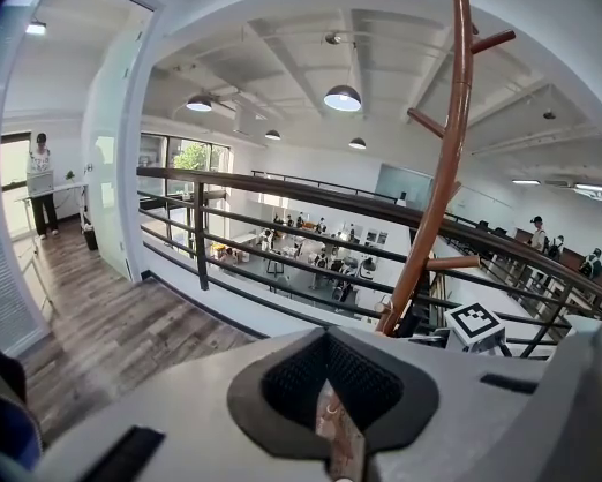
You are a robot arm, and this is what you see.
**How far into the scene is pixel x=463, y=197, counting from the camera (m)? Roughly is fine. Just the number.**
4.5

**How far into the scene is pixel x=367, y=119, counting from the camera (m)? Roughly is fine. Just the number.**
4.9

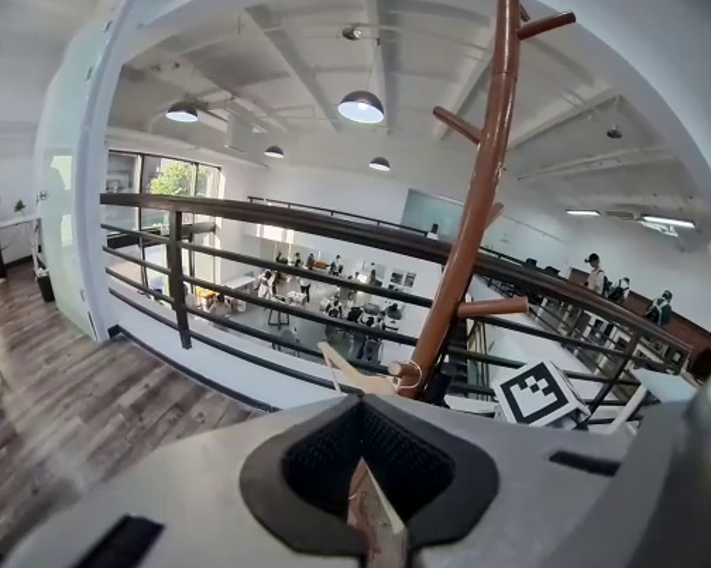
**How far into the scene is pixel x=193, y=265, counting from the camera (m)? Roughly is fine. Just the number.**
5.0

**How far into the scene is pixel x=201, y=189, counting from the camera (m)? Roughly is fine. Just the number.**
5.0

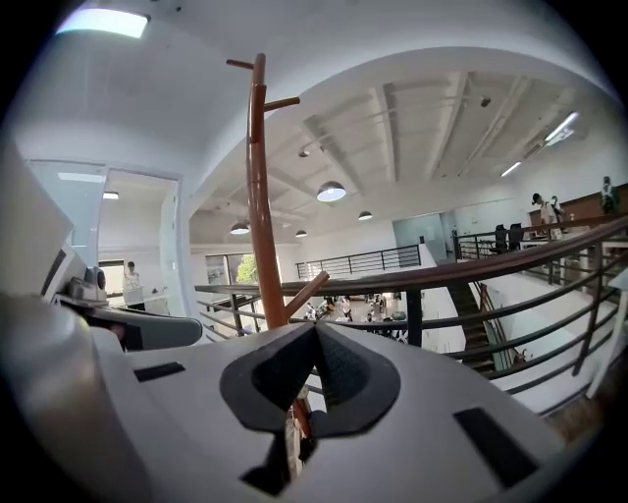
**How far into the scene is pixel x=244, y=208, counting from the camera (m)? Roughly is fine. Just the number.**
4.8

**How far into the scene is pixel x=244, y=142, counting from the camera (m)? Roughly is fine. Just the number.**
1.0

